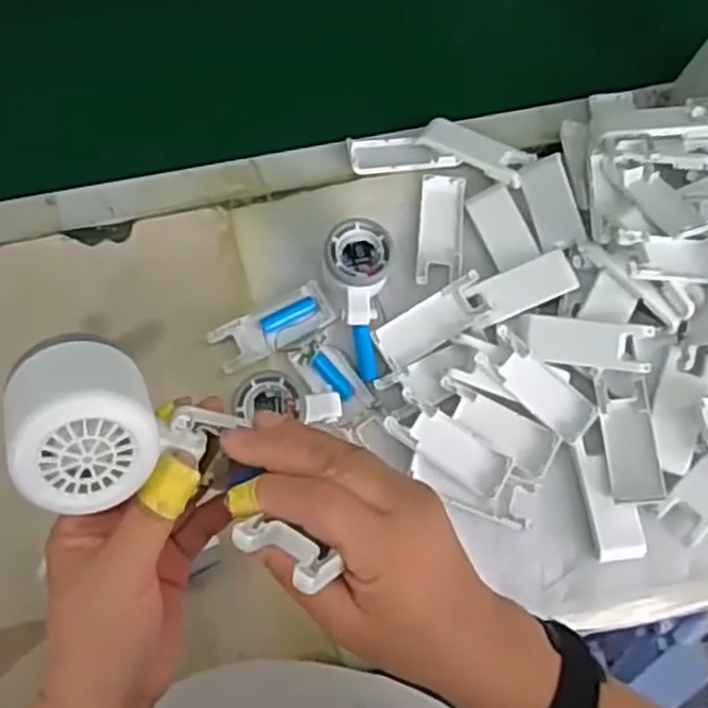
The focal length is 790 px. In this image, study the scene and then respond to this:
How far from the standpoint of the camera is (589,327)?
26.03 inches

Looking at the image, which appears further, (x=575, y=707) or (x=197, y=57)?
(x=197, y=57)

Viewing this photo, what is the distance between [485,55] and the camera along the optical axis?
0.897 meters

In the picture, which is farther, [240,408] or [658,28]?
[658,28]

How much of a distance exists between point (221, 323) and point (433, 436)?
0.200 m

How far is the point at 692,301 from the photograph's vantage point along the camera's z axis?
67.1 centimetres

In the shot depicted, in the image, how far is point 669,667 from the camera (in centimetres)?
73.8

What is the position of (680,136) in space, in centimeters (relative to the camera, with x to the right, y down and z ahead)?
(28.4, -19.2, 70.1)

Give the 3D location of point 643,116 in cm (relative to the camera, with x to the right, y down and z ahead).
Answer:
(25.7, -21.4, 71.2)

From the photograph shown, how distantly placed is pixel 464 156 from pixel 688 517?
34.7cm

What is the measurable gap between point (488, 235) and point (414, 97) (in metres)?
0.310

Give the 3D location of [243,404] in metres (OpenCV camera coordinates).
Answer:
(-0.086, 0.038, 0.606)

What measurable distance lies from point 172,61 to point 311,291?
41.8 cm

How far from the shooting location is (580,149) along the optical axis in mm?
714

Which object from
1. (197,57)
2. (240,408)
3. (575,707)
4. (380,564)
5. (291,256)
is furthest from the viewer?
(197,57)

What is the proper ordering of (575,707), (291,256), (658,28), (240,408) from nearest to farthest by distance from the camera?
(575,707) → (240,408) → (291,256) → (658,28)

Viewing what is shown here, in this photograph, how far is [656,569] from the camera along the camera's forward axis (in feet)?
2.093

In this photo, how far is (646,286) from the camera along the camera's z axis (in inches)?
25.89

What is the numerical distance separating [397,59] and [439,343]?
1.402 feet

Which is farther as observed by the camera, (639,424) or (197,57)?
(197,57)

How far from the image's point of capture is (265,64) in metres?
0.930

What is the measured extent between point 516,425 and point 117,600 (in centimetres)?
40.3

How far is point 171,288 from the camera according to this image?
672mm
